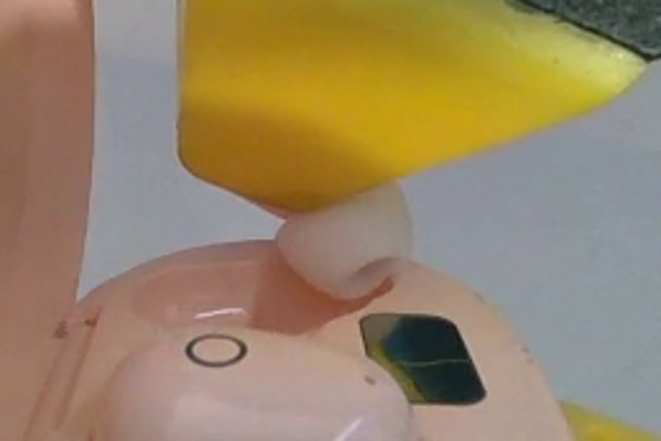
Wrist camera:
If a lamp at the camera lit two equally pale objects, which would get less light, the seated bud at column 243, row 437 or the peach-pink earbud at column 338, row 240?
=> the peach-pink earbud
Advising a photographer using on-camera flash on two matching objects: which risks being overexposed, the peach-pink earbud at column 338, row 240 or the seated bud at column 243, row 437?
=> the seated bud
